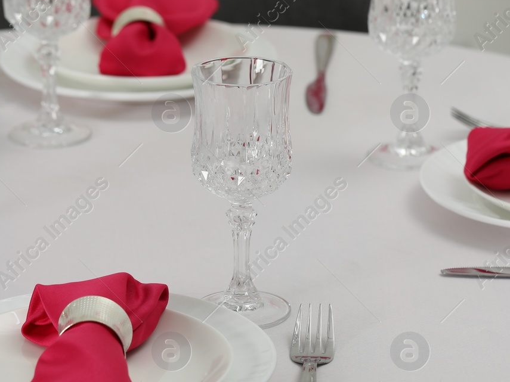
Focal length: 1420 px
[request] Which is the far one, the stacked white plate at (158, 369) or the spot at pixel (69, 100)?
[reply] The spot at pixel (69, 100).
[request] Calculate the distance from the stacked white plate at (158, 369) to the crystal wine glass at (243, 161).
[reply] 17.8 centimetres.
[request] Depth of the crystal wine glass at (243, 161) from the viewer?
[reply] 104.1 centimetres.
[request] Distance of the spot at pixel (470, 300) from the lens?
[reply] 108.1 centimetres.
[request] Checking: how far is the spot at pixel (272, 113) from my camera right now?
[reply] 103.5 centimetres.
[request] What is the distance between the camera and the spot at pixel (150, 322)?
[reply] 97.3 centimetres.
